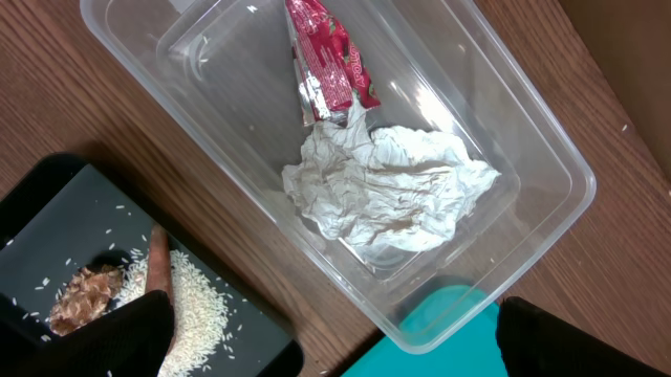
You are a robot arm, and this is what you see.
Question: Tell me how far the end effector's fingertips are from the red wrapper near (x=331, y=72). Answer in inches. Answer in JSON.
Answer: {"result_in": 8.6}

